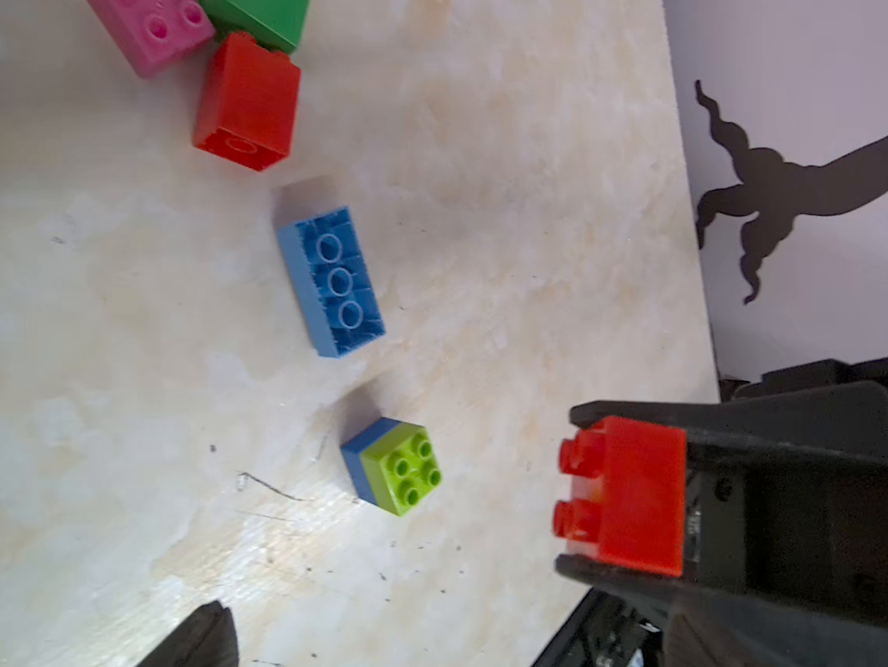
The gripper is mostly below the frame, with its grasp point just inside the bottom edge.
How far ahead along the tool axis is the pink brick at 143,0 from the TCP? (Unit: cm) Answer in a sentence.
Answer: Counting only the direction the gripper points, the pink brick at 143,0 is ahead of the jaw tips by 17.4 cm.
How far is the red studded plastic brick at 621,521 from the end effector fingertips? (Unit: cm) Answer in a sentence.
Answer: The distance from the fingertips to the red studded plastic brick at 621,521 is 5.2 cm.
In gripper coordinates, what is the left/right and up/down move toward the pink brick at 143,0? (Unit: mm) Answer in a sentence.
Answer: The sideways and vertical offset from the gripper's axis to the pink brick at 143,0 is 116 mm to the left and 105 mm up.
